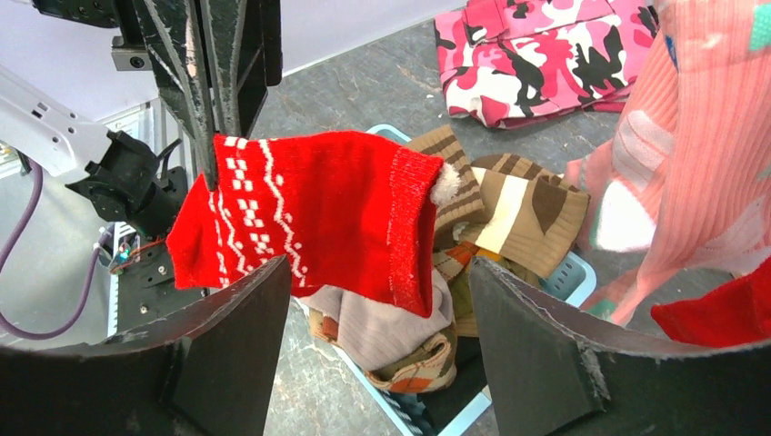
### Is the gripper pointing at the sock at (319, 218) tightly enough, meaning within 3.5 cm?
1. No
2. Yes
2

